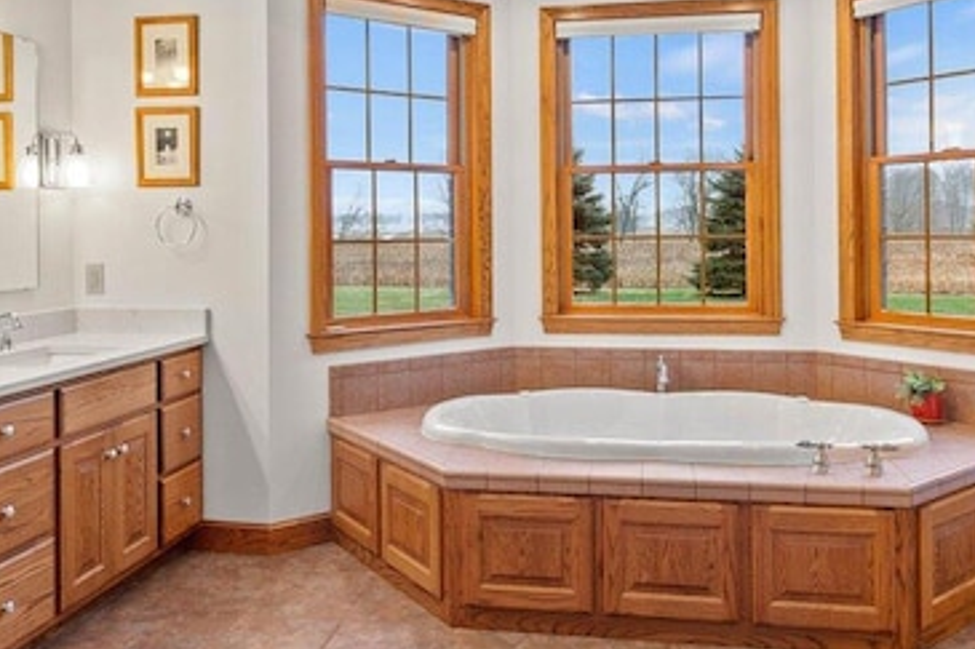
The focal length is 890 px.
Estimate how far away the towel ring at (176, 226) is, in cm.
350.8
